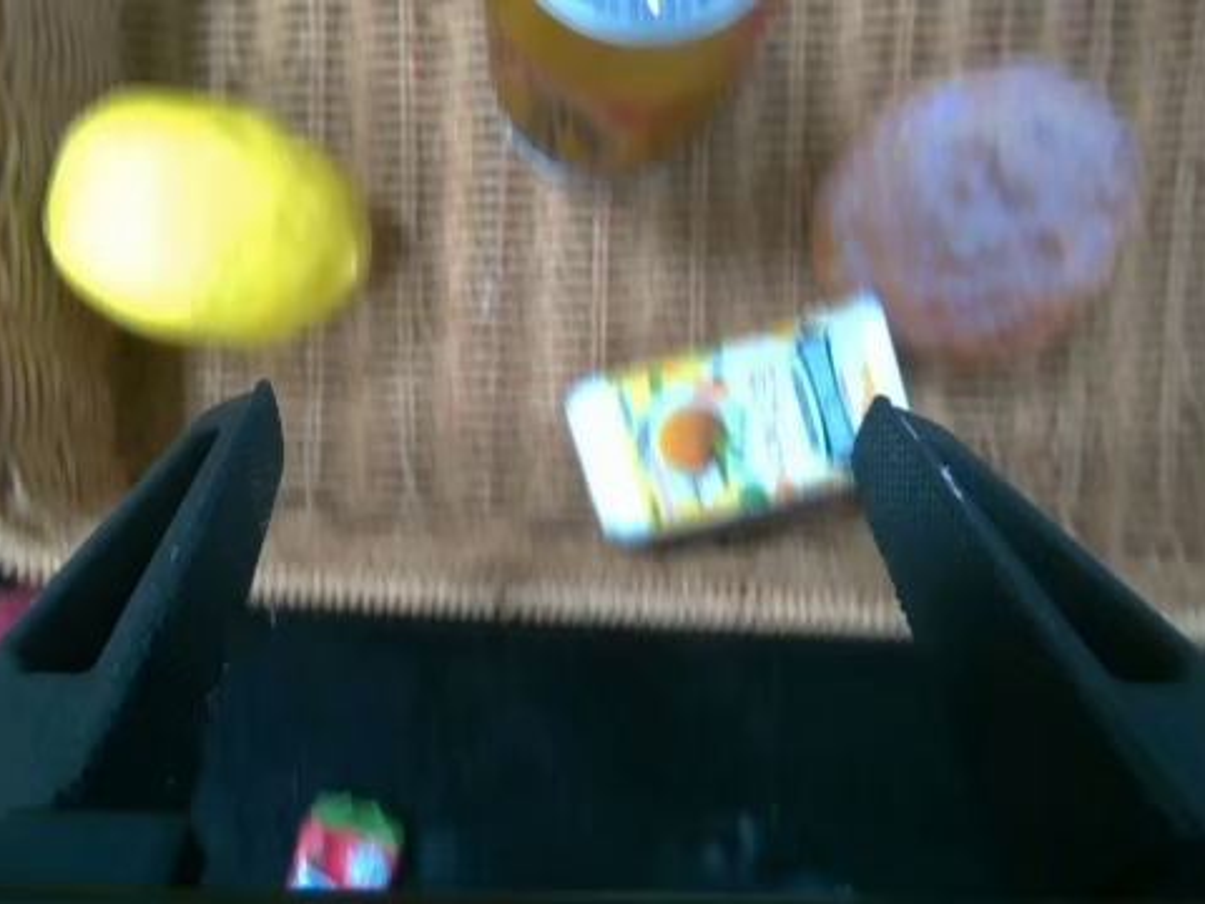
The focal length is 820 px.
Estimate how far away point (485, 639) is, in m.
0.26
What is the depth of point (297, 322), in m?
0.21
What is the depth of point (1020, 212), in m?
0.18
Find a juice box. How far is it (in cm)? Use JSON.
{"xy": [736, 420], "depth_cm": 20.1}
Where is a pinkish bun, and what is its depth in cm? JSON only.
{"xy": [985, 204], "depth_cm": 18.2}
